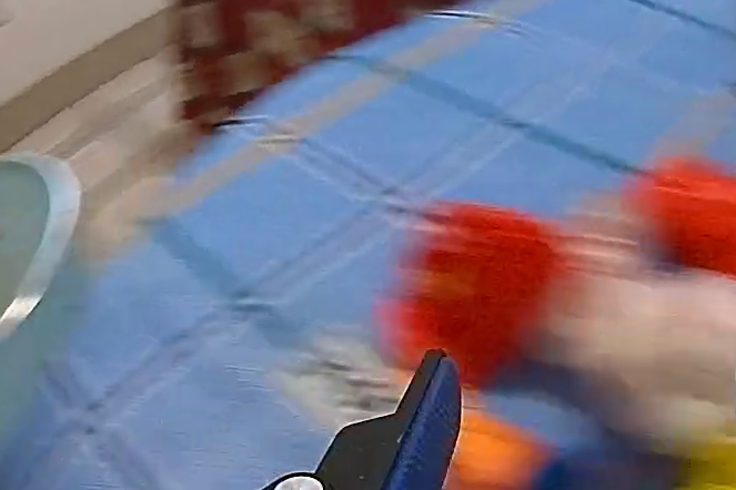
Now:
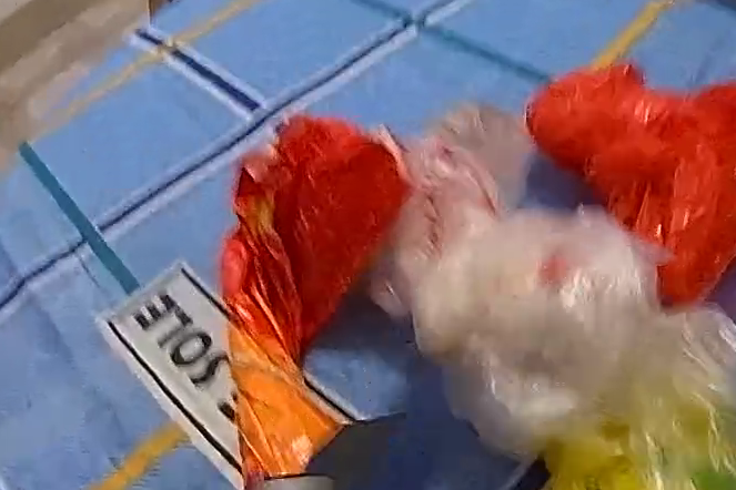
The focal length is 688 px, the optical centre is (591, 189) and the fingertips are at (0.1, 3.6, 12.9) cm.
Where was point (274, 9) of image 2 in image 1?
[380, 104]
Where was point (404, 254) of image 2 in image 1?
[551, 310]
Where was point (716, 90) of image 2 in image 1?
out of view
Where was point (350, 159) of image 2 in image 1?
[503, 234]
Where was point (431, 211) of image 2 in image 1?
[574, 275]
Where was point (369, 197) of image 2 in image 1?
[521, 265]
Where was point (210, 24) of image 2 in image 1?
[325, 116]
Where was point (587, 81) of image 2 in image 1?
[667, 168]
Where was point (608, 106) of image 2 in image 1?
[687, 189]
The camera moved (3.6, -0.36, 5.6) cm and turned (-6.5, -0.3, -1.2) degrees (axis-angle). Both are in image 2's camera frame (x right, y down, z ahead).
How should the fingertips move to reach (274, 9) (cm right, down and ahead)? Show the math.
Match in image 1: (380, 104)
Lens distortion: too large to triangulate
Depth ≈ 28.4 cm
Right of the camera ≈ -14.6 cm
Down from the camera ≈ -8.3 cm
From the fingertips = (right, down, depth) - fingertips = (-14.6, -8.3, 28.4) - (0.1, 3.6, 12.9) = (-14.7, -11.9, 15.5) cm
Between the fingers? no
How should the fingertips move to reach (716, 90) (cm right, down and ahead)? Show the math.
Match in image 1: out of view, so can't triangulate
Depth ≈ 19.3 cm
Right of the camera = (x - centre x) * depth / focal length = (716 - 591) * 19.3 / 688 = 3.5 cm
Down from the camera = (y - centre y) * depth / focal length = (90 - 189) * 19.3 / 688 = -2.8 cm
From the fingertips = (right, down, depth) - fingertips = (3.5, -2.8, 19.3) - (0.1, 3.6, 12.9) = (3.4, -6.4, 6.4) cm
Between the fingers? no
